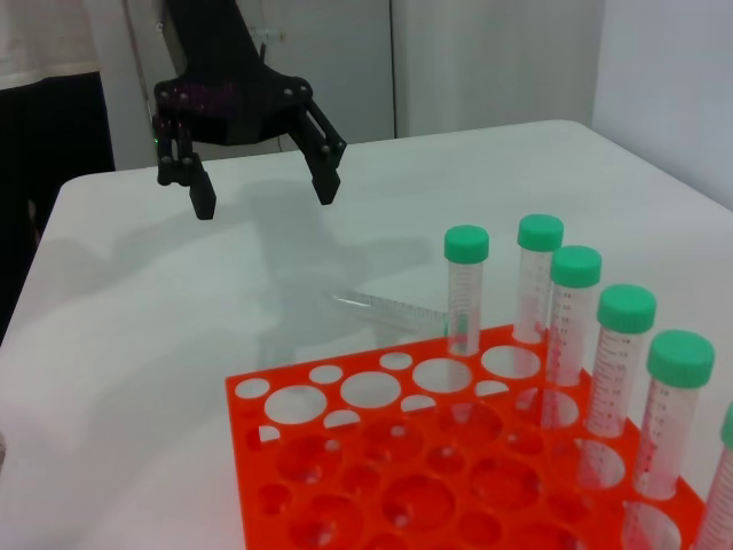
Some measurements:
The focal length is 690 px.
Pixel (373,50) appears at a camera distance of 2055 mm.
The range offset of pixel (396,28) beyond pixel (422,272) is 1413 mm.
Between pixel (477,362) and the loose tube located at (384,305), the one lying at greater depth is the loose tube located at (384,305).
